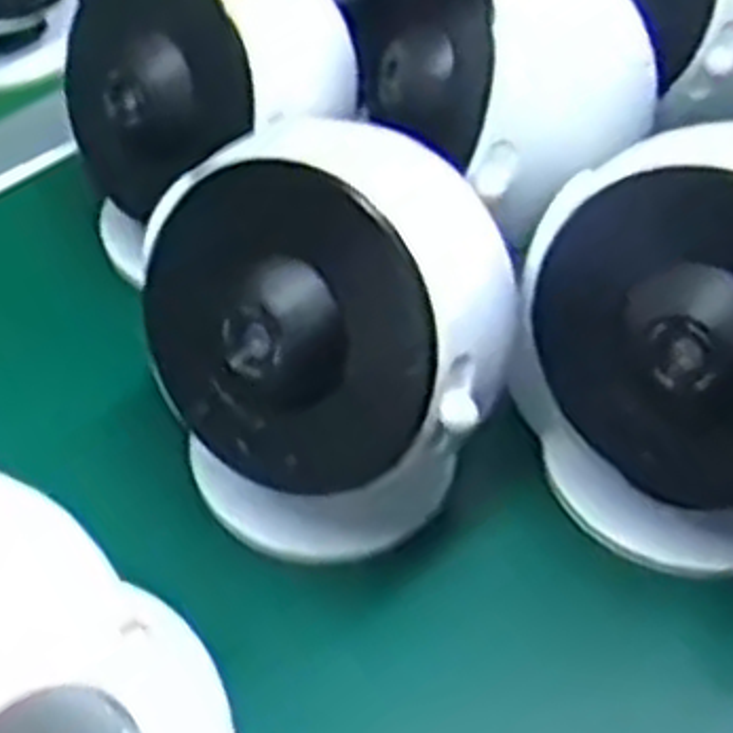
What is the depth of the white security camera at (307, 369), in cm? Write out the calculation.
Opposite edges: (329, 118), (329, 563)
Physical span ≈ 13.2 cm
Span in pixels = 563 − 118 = 445 px
Focal length ≈ 1280 px
Depth = focal length × physical span / span in pixels = 1280 × 13.2 / 445 = 38.0 cm
